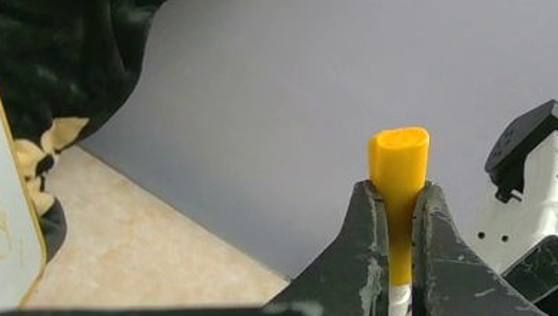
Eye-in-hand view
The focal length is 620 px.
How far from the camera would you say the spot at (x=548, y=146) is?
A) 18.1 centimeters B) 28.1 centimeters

B

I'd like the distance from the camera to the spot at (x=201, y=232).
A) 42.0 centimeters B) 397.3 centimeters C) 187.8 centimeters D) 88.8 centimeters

D

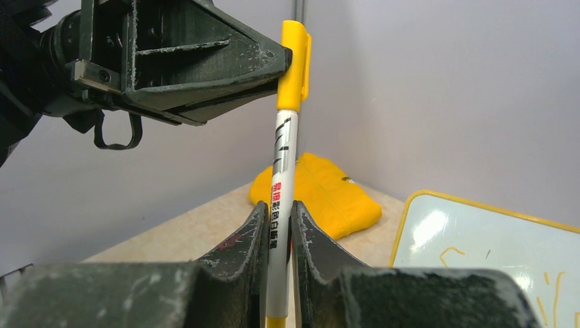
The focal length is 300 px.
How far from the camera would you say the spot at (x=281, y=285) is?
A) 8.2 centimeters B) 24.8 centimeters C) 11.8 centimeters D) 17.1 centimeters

C

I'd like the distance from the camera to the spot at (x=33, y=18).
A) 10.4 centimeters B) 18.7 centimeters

B

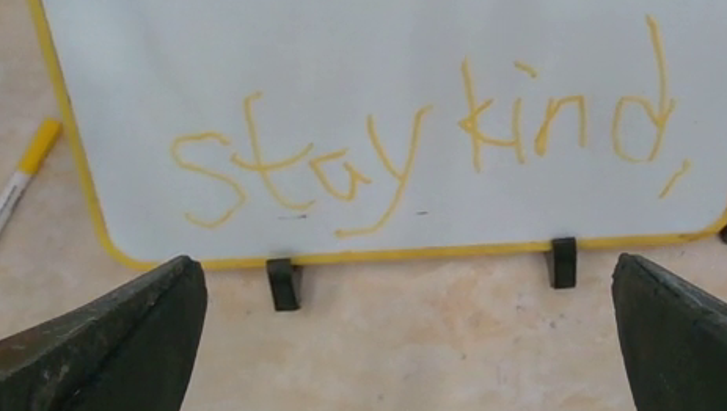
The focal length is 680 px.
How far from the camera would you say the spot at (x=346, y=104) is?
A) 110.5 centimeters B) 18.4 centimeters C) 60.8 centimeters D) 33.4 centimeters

D

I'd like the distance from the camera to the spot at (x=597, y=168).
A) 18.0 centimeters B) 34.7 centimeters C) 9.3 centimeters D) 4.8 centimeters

B

